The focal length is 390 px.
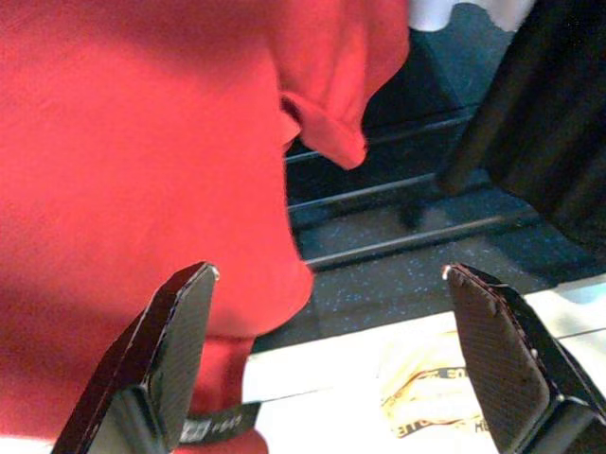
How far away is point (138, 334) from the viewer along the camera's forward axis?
0.245 ft

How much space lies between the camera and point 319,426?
68.2 cm

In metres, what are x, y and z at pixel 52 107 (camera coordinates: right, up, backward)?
(-0.071, 0.033, -0.106)

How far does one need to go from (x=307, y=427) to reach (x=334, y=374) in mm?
104

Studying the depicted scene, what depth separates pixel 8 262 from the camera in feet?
0.362

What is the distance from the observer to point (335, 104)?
0.289 m

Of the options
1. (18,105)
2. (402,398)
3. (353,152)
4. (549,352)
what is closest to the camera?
(549,352)

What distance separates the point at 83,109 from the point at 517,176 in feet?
1.826

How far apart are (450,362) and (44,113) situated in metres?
0.736

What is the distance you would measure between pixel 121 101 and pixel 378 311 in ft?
2.255

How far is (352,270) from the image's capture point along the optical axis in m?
0.780

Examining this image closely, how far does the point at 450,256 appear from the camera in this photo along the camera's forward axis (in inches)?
30.62

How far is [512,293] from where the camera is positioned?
83 mm

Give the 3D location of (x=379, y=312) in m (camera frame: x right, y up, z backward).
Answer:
(0.141, -0.167, -0.746)

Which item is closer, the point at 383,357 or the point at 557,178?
the point at 557,178

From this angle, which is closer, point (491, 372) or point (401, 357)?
point (491, 372)

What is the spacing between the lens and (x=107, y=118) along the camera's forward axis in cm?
12.0

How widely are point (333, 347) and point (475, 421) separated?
275mm

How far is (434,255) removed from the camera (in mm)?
781

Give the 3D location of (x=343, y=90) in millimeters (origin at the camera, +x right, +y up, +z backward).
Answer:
(27, 102, -287)

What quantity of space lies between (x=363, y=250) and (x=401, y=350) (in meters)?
0.200

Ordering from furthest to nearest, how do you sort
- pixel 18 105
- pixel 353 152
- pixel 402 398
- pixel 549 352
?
1. pixel 402 398
2. pixel 353 152
3. pixel 18 105
4. pixel 549 352
